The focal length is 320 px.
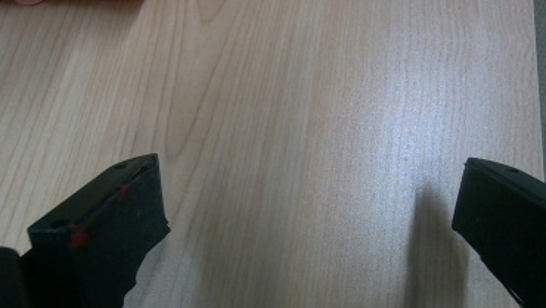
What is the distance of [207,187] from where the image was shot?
11.4 cm

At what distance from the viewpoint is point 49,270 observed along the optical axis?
0.201 feet

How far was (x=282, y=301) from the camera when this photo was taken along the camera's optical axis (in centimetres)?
10.1

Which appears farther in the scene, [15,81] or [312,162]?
[15,81]

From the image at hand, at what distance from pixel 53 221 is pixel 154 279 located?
0.053 m

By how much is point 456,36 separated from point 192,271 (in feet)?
0.431

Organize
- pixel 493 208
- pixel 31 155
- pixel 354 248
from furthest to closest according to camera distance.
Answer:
pixel 31 155 > pixel 354 248 > pixel 493 208

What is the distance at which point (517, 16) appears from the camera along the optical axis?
0.406 ft

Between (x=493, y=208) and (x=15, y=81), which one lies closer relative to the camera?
(x=493, y=208)

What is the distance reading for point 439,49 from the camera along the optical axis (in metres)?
0.122

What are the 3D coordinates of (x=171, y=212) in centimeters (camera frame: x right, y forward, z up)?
(-3.5, 11.2, -2.1)

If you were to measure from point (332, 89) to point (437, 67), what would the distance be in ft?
0.134

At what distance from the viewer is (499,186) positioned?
0.072m

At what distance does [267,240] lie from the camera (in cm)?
10.7

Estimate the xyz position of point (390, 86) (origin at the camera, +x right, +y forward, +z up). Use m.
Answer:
(0.044, 0.120, 0.025)

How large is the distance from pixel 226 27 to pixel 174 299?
0.345ft

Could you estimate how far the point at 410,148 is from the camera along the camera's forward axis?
0.112 meters

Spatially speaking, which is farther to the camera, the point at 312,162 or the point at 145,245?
the point at 312,162

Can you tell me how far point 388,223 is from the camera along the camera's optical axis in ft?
0.345

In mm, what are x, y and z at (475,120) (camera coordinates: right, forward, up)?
(73, 113, 12)

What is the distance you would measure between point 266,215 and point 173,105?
5.6cm

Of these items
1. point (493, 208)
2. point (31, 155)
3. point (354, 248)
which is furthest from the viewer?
point (31, 155)

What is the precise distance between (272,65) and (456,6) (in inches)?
3.07
